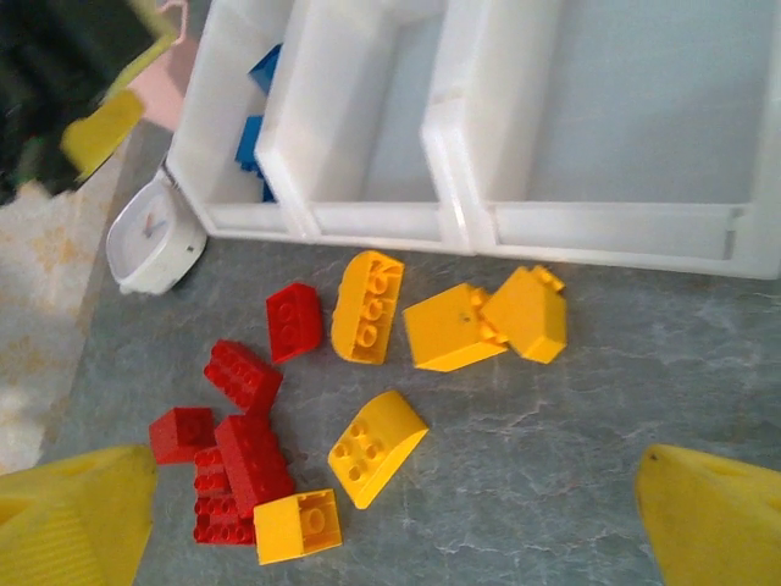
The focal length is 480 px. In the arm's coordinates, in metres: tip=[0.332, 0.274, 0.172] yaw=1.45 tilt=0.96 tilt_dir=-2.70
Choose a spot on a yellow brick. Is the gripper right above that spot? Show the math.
Yellow brick: pixel (386, 430)
Spot straight below the gripper: (606, 452)
Offset right in the image: about -0.107 m
Offset up in the image: about 0.011 m
Image right, in the arm's axes = (cos(yaw), sin(yaw)) = (cos(1.45), sin(1.45)) = (0.121, 0.993)
Image up, in the arm's axes = (-sin(yaw), cos(yaw)) = (-0.993, 0.121)
Move = offset right * image right + offset up * image up = -0.107 * (0.121, 0.993) + 0.011 * (-0.993, 0.121) = (-0.024, -0.105) m
Goal = tip + move = (0.332, 0.274) + (-0.024, -0.105) = (0.308, 0.169) m
Distance to move = sqrt((-0.024)^2 + (-0.105)^2) = 0.108 m
Lined up (within 0.02 m)? 0.108 >= 0.02, so no
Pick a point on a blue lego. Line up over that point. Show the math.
Blue lego: pixel (264, 70)
Spot straight below the gripper: (606, 452)
Offset right in the image: about -0.172 m
Offset up in the image: about 0.247 m
Image right, in the arm's axes = (cos(yaw), sin(yaw)) = (cos(1.45), sin(1.45)) = (0.121, 0.993)
Image up, in the arm's axes = (-sin(yaw), cos(yaw)) = (-0.993, 0.121)
Move = offset right * image right + offset up * image up = -0.172 * (0.121, 0.993) + 0.247 * (-0.993, 0.121) = (-0.266, -0.141) m
Goal = tip + move = (0.332, 0.274) + (-0.266, -0.141) = (0.066, 0.133) m
Distance to move = sqrt((-0.266)^2 + (-0.141)^2) = 0.301 m
Lined up already (within 0.02 m)? 0.301 >= 0.02, so no
